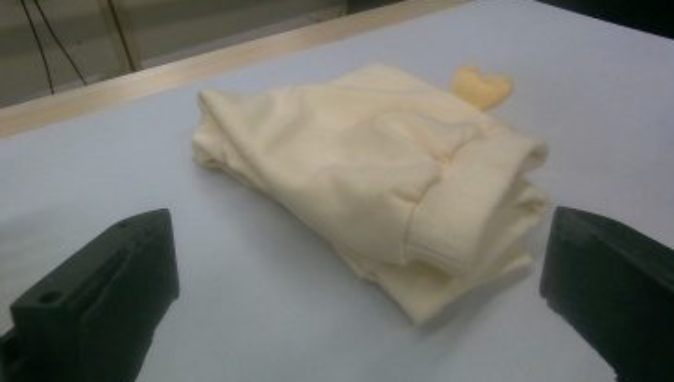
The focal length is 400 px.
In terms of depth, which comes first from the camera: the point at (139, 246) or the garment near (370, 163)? The point at (139, 246).
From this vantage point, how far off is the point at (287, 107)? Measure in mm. 269 millimetres.
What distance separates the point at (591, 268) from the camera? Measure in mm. 79 millimetres.
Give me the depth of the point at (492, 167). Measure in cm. 18.3 centimetres.
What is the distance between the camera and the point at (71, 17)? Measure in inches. 45.3 inches.
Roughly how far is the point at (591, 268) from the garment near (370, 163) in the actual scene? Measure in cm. 12.0 centimetres.
